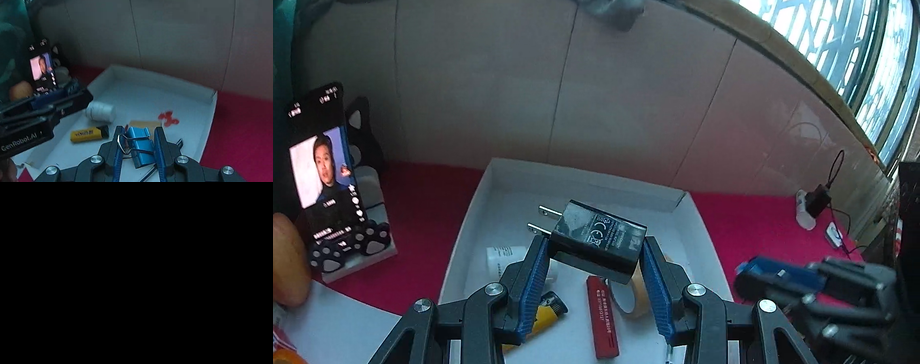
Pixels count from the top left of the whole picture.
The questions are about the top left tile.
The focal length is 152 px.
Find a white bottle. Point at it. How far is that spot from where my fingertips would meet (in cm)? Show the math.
Where the fingertips would meet: at (140, 131), depth: about 12.9 cm
White bottle: at (100, 112), depth: about 27.3 cm
Ahead = object depth - fingertip depth = 27.3 - 12.9 = 14.4 cm
Right of the fingertips: about -7.3 cm
Down from the fingertips: about 0.4 cm
Distance = sqrt(ahead^2 + right^2 + down^2) = sqrt(14.4^2 + (-7.3)^2 + 0.4^2) = 16.1 cm
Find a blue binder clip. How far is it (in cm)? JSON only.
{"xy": [139, 146], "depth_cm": 10.9}
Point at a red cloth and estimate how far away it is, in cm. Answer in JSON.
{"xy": [263, 146], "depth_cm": 19.2}
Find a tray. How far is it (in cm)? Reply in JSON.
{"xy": [165, 82], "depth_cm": 31.1}
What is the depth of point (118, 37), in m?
0.335
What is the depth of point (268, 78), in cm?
23.2
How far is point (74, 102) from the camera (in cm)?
15.5
